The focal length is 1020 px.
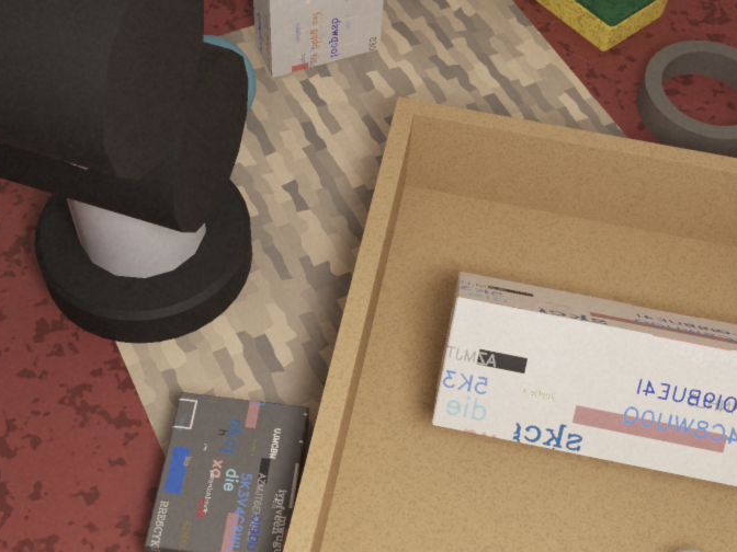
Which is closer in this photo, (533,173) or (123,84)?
(123,84)

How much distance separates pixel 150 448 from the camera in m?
0.599

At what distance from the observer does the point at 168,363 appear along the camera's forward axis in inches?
24.80

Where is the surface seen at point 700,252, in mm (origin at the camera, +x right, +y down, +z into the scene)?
(225, -16, 695)

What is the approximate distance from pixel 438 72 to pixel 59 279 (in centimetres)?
33.0

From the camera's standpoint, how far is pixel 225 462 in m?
0.566

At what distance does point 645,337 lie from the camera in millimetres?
533

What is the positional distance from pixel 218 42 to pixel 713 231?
35.9 cm

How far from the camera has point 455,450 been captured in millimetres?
604

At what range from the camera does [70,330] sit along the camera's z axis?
0.640m

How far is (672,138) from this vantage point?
2.441 feet

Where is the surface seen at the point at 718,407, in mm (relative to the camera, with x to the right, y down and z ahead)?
(184, 69, 536)

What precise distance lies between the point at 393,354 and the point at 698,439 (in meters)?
0.190

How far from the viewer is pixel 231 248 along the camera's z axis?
2.093ft

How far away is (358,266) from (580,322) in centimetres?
13.1

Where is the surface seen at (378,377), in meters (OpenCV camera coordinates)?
(0.006, 0.062, 0.629)

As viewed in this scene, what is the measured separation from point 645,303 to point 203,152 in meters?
0.308

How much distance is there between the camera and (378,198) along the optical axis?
0.615 meters

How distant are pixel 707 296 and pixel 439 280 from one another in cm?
17.8
